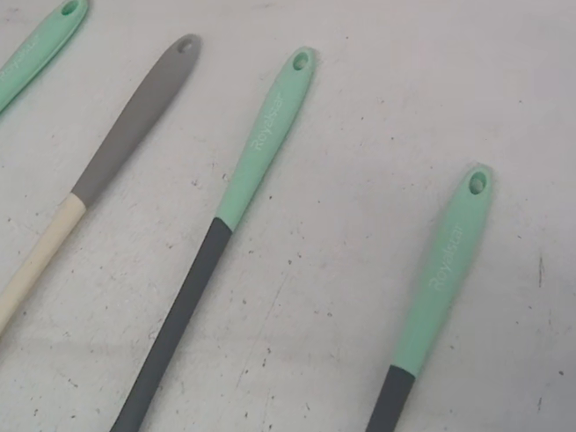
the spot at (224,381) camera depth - 28.9 cm
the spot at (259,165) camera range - 31.8 cm
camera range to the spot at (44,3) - 36.8 cm
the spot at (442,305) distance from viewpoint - 29.4 cm
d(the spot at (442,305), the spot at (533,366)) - 4.8 cm
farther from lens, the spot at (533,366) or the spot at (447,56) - the spot at (447,56)
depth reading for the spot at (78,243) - 31.5 cm
